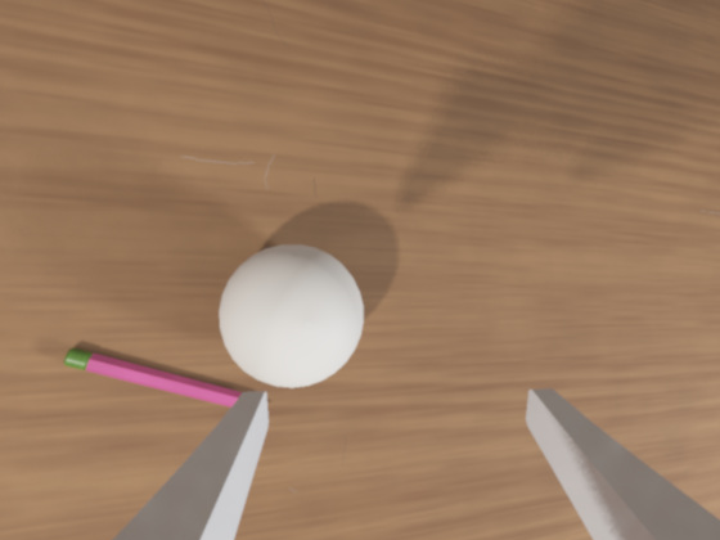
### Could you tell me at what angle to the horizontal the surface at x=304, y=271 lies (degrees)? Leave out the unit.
40

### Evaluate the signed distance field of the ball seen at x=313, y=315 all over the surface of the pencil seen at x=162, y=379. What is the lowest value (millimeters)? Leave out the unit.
24

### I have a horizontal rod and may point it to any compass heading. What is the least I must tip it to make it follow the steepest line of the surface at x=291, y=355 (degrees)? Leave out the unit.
24

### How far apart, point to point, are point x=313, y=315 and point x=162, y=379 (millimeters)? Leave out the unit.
92

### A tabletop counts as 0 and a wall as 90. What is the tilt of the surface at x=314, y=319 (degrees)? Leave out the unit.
8

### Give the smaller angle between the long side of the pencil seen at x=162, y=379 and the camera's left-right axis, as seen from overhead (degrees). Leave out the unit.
21

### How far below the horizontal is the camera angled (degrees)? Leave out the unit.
70

